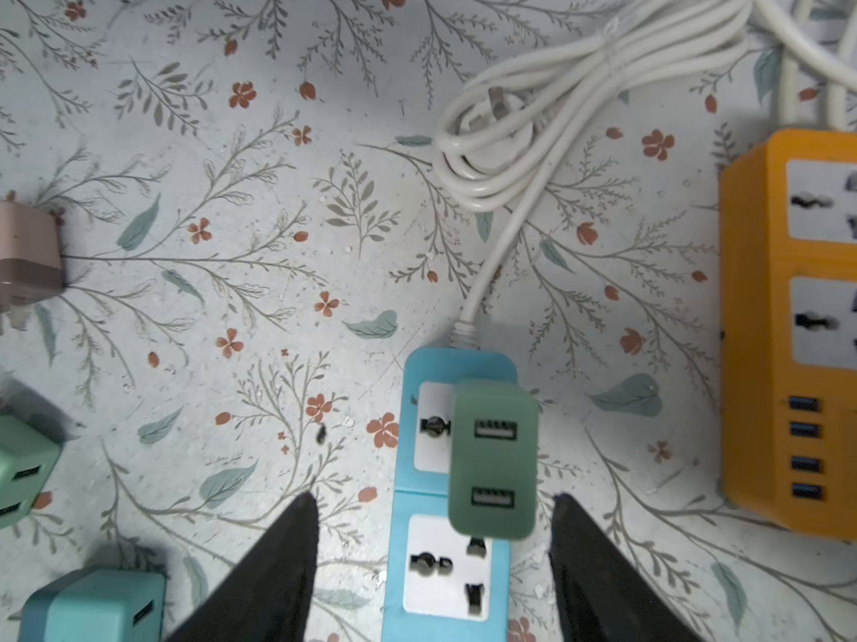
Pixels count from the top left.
1. If you pull the orange power strip @ (813, 334) toward the centre of the photo, on which side of it are you, left or right?
left
2. If a flashlight at the dark green plug @ (493, 458) were aimed straight at the orange power strip @ (813, 334), which way across the photo would its beam point, right or left?
right
3. Reading the photo row by row from the bottom, which of the blue power strip @ (441, 575) or the orange power strip @ (813, 334) would you reach first?
the blue power strip
